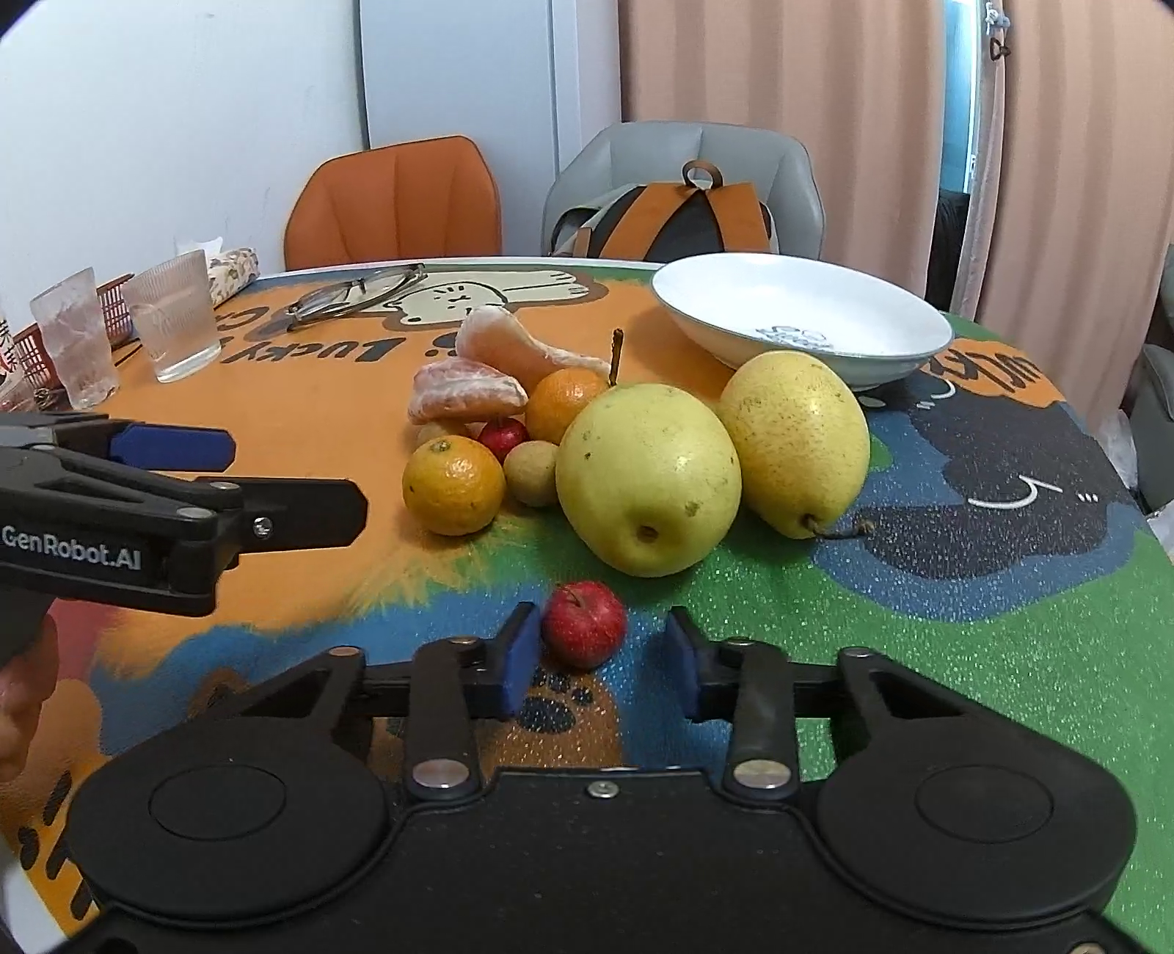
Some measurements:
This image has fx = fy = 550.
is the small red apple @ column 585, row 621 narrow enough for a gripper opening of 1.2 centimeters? no
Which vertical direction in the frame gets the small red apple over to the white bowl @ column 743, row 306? up
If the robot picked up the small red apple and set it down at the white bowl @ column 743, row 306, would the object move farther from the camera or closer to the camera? farther
